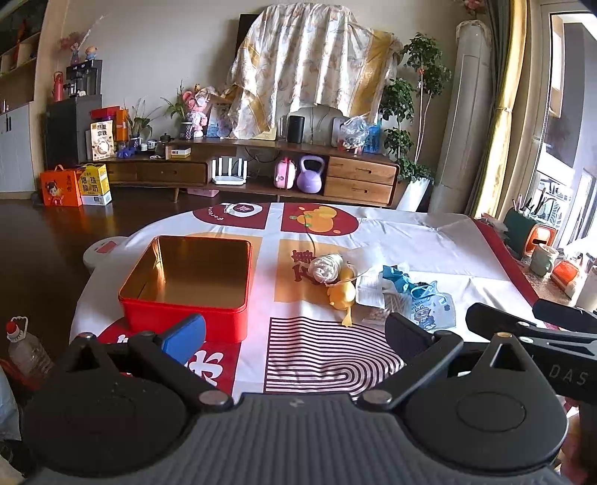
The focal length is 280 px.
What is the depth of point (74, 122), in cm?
154.7
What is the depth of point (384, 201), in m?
1.986
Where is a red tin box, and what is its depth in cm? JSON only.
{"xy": [181, 277], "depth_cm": 47.9}
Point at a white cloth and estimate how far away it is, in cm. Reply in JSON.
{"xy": [444, 248], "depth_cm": 70.9}
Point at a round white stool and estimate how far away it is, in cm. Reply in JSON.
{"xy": [98, 250], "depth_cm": 101.6}
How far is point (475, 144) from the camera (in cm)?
164.8
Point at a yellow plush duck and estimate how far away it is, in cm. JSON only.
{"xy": [343, 293], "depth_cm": 44.0}
